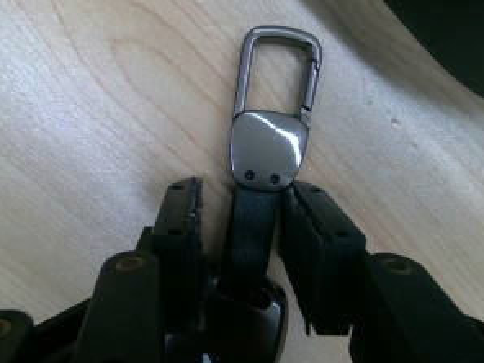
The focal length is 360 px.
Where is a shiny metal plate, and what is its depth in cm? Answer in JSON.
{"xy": [267, 151], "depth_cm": 8.5}
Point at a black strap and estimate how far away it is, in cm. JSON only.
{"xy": [249, 237], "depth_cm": 8.8}
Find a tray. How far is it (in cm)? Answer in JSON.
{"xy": [471, 49], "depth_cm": 8.3}
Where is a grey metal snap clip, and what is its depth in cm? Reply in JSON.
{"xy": [277, 69], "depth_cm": 9.8}
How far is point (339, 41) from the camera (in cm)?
9.6
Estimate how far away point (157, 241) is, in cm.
7.0
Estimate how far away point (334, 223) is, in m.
0.074
